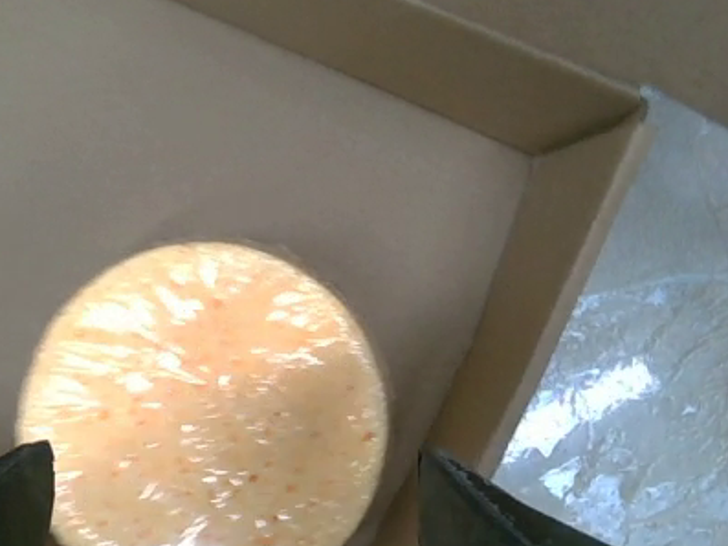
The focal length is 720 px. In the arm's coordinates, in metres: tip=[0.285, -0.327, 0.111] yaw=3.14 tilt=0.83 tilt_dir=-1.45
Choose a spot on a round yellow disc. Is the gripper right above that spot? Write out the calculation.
Round yellow disc: pixel (206, 422)
Spot straight below the gripper: (261, 432)
Error right in the image ≈ -0.016 m
Error up in the image ≈ 0.003 m
Image right, in the arm's axes = (cos(yaw), sin(yaw)) = (cos(3.14), sin(3.14)) = (-1.000, 0.002)
Image up, in the arm's axes = (-sin(yaw), cos(yaw)) = (-0.002, -1.000)
Move = error right · image right + error up · image up = -0.016 · (-1.000, 0.002) + 0.003 · (-0.002, -1.000) = (0.016, -0.003) m
Target = tip + move = (0.285, -0.327) + (0.016, -0.003) = (0.301, -0.330) m
Distance to move = √(0.016² + (-0.003)²) = 0.016 m
Lined up (within 0.02 m)? 0.016 < 0.02, so yes
